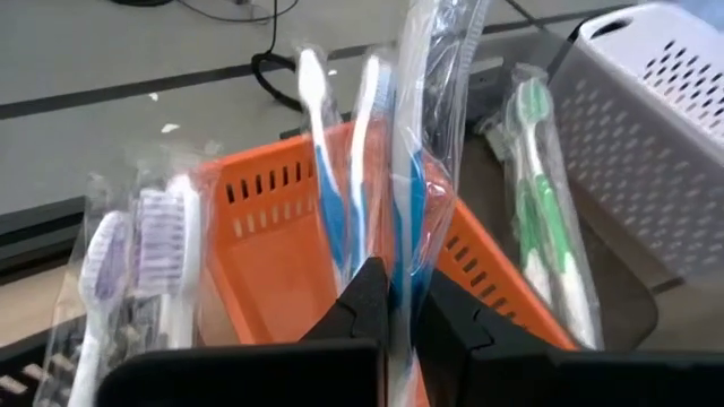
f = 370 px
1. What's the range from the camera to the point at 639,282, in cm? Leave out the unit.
24.5
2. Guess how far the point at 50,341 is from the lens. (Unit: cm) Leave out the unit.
11.2
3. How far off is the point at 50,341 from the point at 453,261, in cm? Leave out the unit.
16.1
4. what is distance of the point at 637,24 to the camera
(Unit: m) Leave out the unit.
0.298
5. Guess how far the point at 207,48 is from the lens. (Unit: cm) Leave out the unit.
157.9
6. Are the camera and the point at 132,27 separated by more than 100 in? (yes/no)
no
